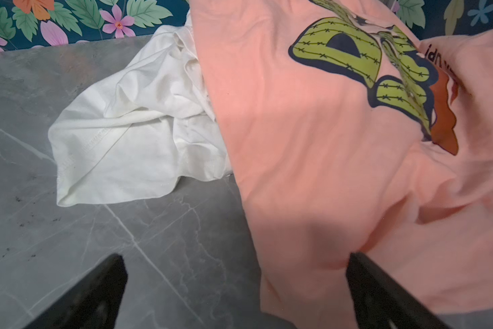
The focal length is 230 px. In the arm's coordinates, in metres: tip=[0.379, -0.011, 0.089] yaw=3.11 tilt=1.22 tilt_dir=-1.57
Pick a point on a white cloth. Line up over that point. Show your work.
White cloth: at (134, 136)
Going straight down, the gripper lands at: (243, 299)
Error right in the image: about -0.112 m
Error up in the image: about 0.139 m
Image right, in the arm's axes = (cos(yaw), sin(yaw)) = (cos(3.11), sin(3.11)) = (-1.000, 0.032)
Image up, in the arm's axes = (-sin(yaw), cos(yaw)) = (-0.032, -1.000)
Move = error right * image right + error up * image up = -0.112 * (-1.000, 0.032) + 0.139 * (-0.032, -1.000) = (0.108, -0.143) m
Target = tip + move = (0.379, -0.011) + (0.108, -0.143) = (0.487, -0.154) m
Length of the move = sqrt(0.108^2 + (-0.143)^2) = 0.179 m
Lined up already (within 0.02 m)? 0.179 >= 0.02, so no
